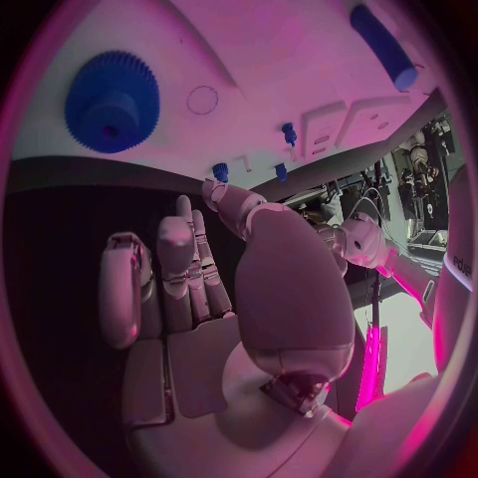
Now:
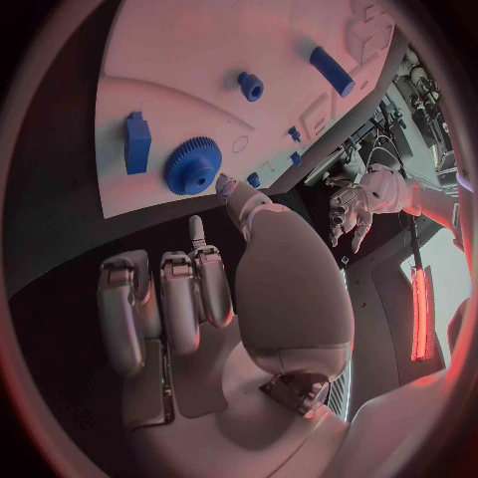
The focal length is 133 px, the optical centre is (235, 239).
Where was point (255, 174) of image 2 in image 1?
[224, 166]
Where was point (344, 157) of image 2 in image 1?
[324, 197]
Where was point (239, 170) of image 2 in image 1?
[198, 150]
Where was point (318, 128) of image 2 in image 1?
[317, 147]
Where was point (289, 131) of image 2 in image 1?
[283, 128]
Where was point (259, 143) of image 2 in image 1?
[237, 119]
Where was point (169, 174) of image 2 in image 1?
[68, 106]
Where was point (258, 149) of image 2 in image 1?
[234, 129]
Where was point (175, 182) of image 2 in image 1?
[78, 123]
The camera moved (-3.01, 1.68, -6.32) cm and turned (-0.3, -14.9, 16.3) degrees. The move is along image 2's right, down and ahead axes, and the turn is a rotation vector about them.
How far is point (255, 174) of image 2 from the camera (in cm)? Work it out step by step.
In image 1: (224, 166)
Lens distortion: too large to triangulate
Depth ≈ 23.7 cm
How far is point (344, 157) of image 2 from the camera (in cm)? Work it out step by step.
In image 1: (324, 197)
Lens distortion: too large to triangulate
Depth ≈ 129.4 cm
